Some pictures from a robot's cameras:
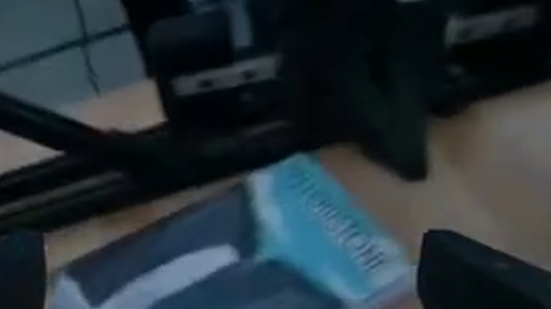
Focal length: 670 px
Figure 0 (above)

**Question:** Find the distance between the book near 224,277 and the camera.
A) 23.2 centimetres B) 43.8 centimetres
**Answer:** B

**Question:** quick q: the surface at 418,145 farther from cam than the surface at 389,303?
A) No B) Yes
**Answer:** A

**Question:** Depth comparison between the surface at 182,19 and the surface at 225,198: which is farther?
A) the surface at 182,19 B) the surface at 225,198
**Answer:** B

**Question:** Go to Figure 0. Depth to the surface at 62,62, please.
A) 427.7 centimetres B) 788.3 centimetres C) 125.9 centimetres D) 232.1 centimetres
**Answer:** D

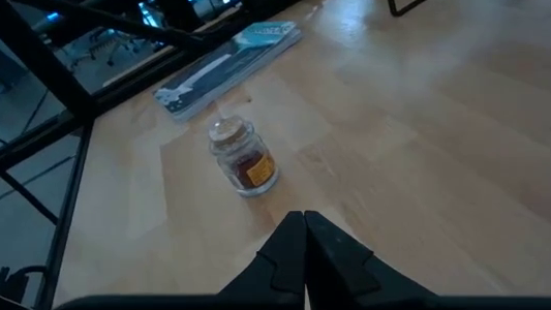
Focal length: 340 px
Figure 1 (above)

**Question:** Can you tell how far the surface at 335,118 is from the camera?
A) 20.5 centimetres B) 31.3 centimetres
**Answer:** B

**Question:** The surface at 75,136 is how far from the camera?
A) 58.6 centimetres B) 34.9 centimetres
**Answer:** A

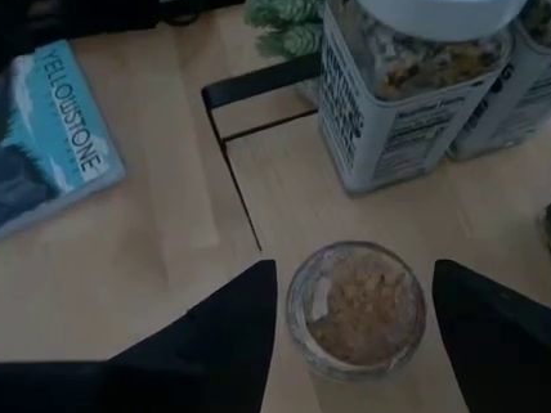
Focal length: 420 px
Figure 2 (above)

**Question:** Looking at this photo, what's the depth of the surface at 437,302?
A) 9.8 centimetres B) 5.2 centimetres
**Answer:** A

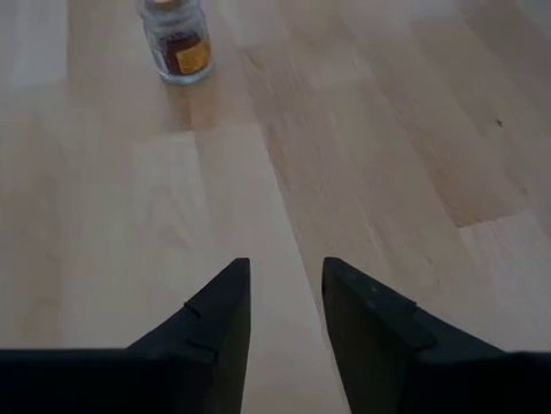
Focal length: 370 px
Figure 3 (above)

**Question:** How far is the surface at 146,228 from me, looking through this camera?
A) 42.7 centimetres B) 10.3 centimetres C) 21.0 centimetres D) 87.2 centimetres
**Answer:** C

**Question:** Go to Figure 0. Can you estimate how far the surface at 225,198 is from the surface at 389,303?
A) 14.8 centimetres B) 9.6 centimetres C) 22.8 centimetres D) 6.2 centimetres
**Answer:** A

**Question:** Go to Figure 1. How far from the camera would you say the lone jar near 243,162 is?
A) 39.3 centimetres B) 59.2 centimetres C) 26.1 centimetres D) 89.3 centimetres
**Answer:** C

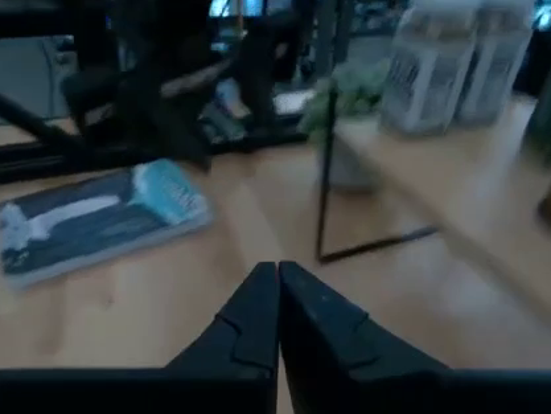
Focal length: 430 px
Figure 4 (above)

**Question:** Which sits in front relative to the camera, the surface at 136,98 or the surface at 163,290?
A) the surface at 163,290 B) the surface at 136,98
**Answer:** B

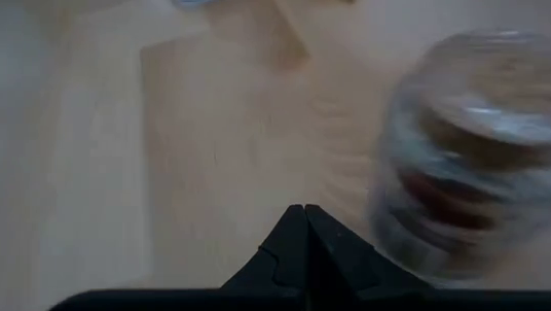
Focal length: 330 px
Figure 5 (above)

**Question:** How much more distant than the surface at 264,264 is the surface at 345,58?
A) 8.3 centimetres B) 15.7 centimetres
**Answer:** A

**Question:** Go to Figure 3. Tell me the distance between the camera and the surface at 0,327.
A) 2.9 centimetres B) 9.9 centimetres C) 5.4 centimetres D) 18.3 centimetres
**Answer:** D

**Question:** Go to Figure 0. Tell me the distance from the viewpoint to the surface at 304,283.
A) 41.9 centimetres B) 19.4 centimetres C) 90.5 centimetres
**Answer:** A

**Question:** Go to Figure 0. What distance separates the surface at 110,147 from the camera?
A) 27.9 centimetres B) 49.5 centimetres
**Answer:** B

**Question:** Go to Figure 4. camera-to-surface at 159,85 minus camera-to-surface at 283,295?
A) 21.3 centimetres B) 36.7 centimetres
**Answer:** A

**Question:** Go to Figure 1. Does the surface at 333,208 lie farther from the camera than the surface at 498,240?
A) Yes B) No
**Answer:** A

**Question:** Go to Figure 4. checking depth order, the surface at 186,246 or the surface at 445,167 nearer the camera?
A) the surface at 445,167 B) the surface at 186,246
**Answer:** A

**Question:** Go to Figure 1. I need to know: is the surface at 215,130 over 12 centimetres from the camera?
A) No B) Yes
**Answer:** B

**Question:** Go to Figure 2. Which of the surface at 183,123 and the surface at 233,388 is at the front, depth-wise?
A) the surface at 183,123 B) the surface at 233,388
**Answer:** B

